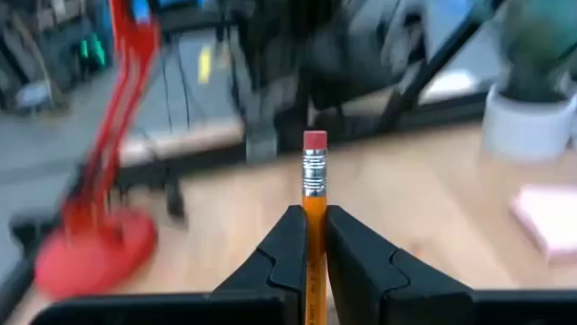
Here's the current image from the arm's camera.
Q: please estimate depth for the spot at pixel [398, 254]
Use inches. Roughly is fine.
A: 3 in
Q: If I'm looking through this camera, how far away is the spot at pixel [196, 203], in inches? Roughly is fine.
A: 19 in
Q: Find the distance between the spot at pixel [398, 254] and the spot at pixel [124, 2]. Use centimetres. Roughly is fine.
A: 37 cm
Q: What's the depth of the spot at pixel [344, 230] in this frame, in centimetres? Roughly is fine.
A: 9 cm
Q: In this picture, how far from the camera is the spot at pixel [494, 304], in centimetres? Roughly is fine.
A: 4 cm
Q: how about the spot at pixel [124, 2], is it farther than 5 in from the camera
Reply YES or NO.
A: YES
